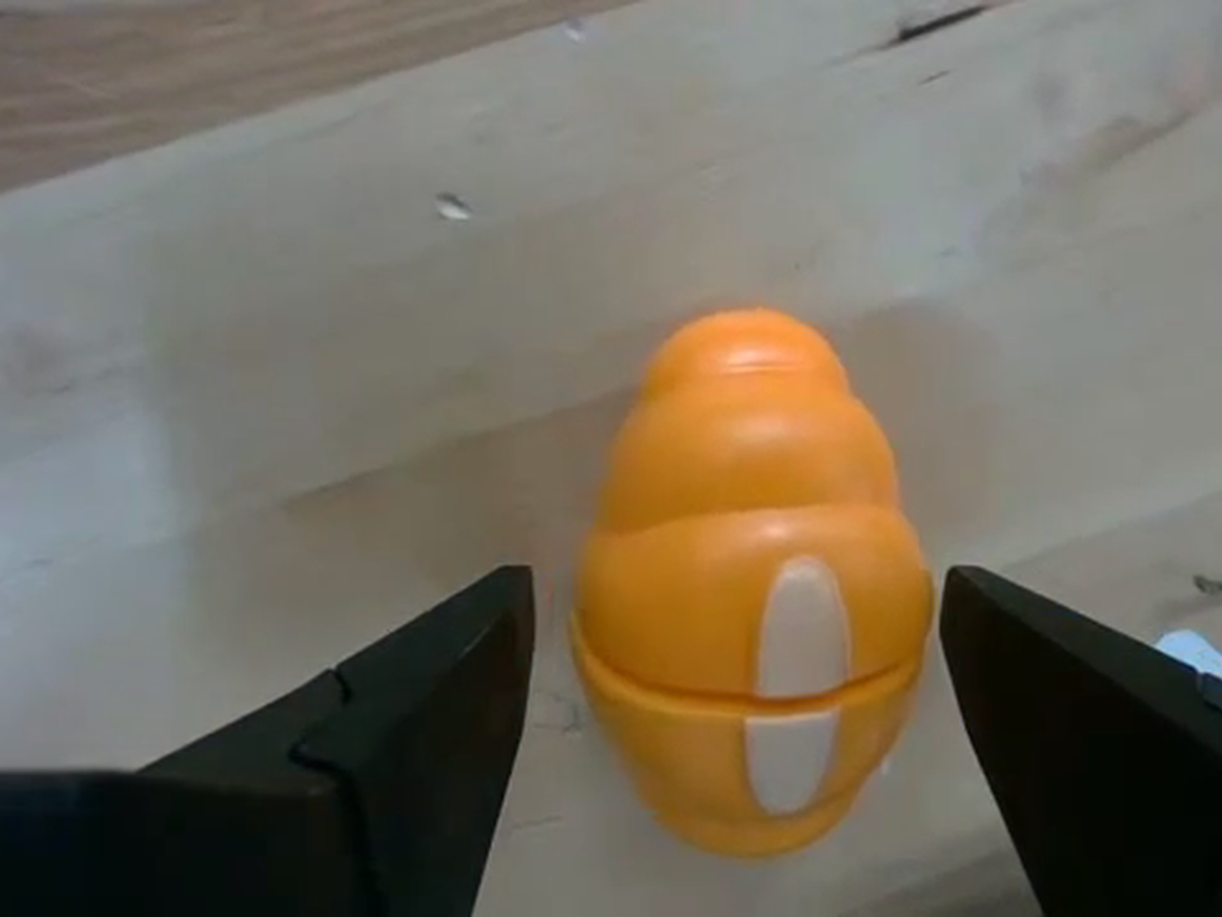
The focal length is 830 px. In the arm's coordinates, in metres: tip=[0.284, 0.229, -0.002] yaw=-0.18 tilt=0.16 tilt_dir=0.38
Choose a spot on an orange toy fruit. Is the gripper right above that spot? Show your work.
Orange toy fruit: pixel (752, 582)
Spot straight below the gripper: (755, 610)
Gap right in the image ≈ -0.005 m
Gap up in the image ≈ 0.012 m
Image right, in the arm's axes = (cos(yaw), sin(yaw)) = (cos(-0.18), sin(-0.18)) = (0.984, -0.179)
Image up, in the arm's axes = (-sin(yaw), cos(yaw)) = (0.179, 0.984)
Move = gap right · image right + gap up · image up = -0.005 · (0.984, -0.179) + 0.012 · (0.179, 0.984) = (-0.003, 0.013) m
New position = tip + move = (0.284, 0.229) + (-0.003, 0.013) = (0.281, 0.242) m
Distance to move = √((-0.003)² + 0.013²) = 0.013 m
Lined up (within 0.02 m)? 0.013 < 0.02, so yes
